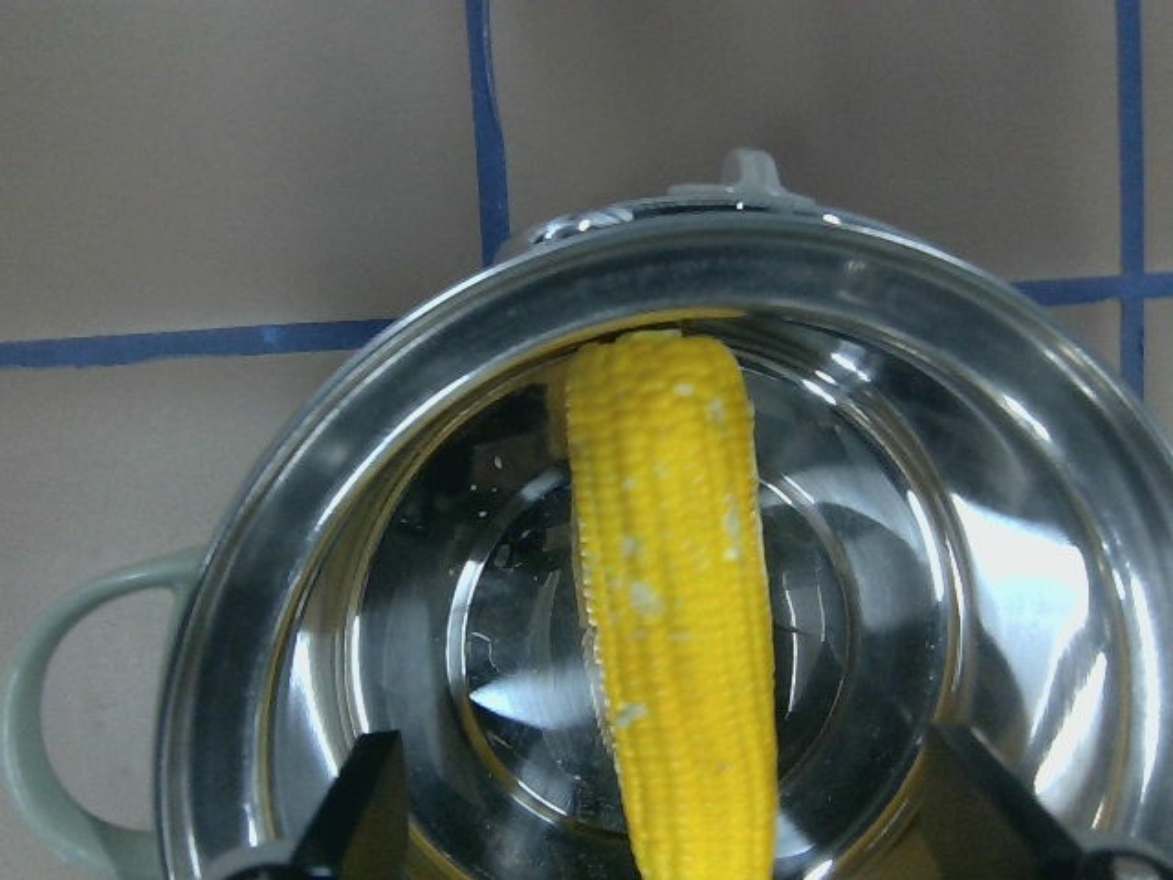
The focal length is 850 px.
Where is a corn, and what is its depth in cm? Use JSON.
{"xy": [673, 594], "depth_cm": 22.3}
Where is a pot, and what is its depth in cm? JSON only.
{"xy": [1036, 453], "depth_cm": 21.7}
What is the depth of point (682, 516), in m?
0.220
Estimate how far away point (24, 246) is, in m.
0.296
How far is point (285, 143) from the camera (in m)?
0.302
